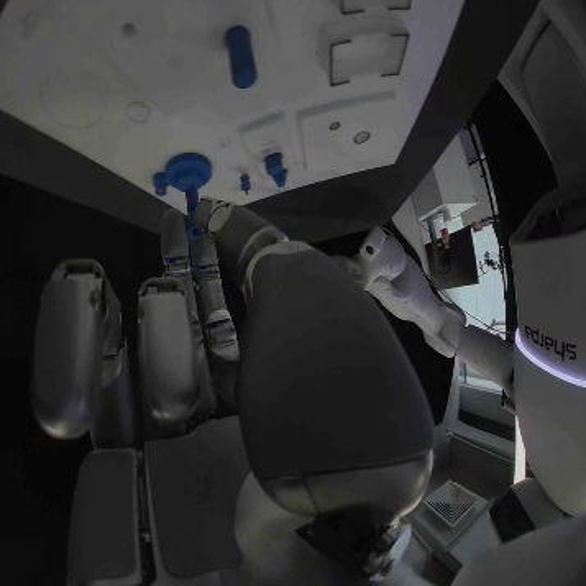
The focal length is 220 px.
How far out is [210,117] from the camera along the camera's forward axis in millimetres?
177

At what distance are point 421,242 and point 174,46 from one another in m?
1.869

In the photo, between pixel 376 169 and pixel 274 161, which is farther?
pixel 376 169

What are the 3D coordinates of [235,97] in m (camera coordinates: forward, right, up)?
(0.164, -0.047, 0.141)

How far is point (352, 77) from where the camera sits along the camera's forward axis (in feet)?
0.506

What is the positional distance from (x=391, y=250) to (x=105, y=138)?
19.60 inches

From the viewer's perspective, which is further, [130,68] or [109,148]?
[109,148]

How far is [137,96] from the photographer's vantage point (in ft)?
0.403

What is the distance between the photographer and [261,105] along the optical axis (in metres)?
0.185

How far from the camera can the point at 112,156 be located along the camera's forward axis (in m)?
0.171

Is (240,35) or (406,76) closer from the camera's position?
(240,35)

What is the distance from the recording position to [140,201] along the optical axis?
0.891ft

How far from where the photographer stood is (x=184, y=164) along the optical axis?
0.717 ft

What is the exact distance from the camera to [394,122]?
242 mm

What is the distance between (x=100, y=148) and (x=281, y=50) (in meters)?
0.197

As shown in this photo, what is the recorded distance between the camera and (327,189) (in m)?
0.411

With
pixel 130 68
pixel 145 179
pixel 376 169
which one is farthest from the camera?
pixel 376 169

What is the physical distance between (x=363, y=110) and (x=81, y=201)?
387mm

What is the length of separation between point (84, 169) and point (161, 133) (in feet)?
0.364

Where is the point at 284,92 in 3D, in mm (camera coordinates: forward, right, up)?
(177, -3, 152)

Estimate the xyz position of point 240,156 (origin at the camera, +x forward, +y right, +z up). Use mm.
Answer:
(252, -63, 138)

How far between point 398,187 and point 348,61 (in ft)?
1.270

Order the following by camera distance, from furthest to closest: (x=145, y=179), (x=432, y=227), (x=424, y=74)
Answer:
1. (x=432, y=227)
2. (x=145, y=179)
3. (x=424, y=74)
